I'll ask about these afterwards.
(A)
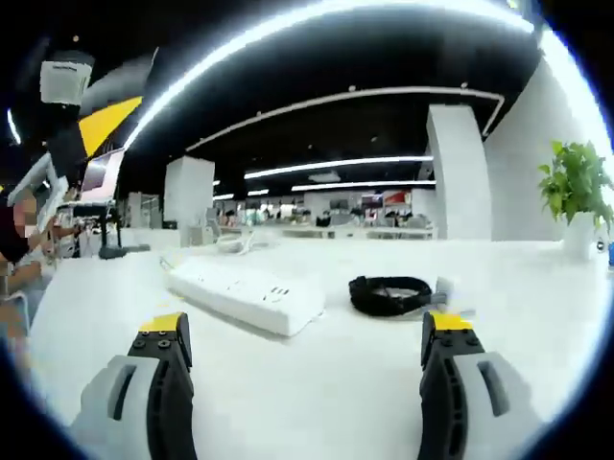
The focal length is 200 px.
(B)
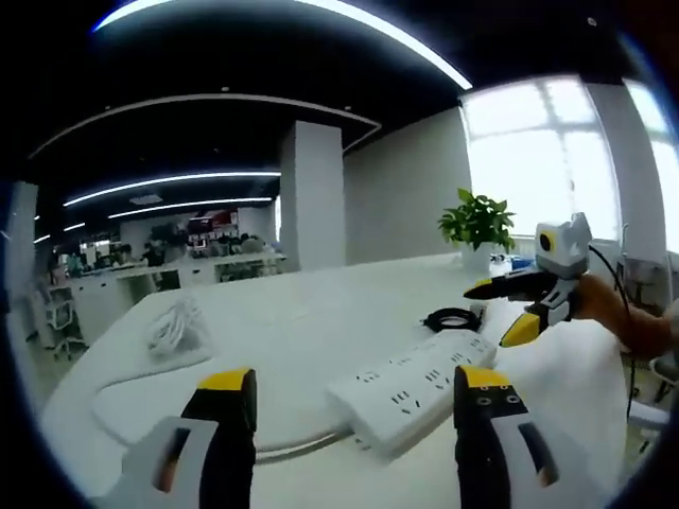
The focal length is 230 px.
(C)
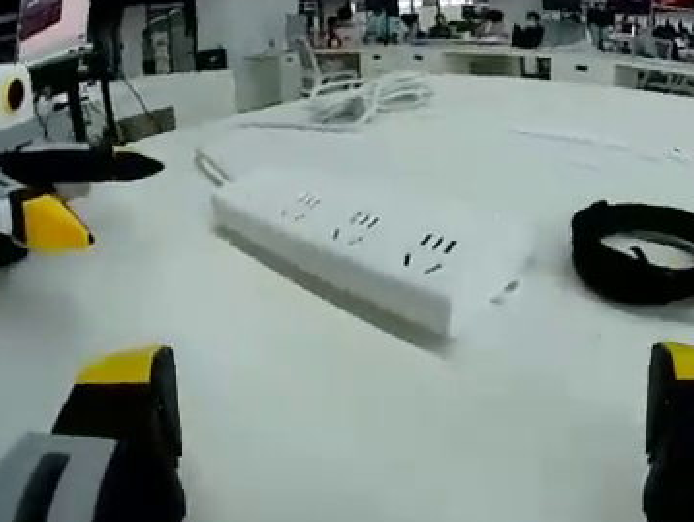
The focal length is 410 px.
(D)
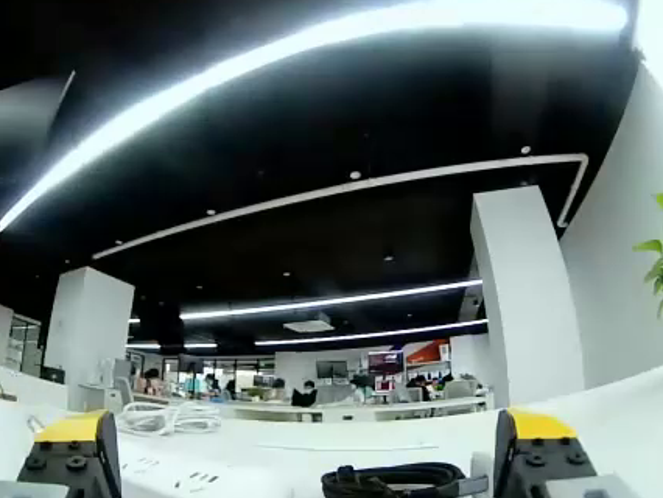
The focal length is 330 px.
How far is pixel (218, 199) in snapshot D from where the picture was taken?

It's roughly 292.7 cm from the lens.

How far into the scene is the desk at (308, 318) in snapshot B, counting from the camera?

It's roughly 44.7 cm from the lens.

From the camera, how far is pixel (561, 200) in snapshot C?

Estimated at 27.1 cm.

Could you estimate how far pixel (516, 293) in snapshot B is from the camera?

26.6 cm from the camera.

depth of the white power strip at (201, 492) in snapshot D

Its depth is about 11.6 cm.

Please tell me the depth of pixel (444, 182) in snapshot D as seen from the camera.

Approximately 282.9 cm.

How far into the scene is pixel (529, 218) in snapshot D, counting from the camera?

The camera is 265.7 cm from pixel (529, 218) in snapshot D.

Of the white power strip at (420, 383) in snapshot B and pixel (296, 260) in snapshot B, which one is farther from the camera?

That's pixel (296, 260) in snapshot B.

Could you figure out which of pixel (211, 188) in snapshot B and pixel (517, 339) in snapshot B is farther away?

Pixel (211, 188) in snapshot B is the farther one.

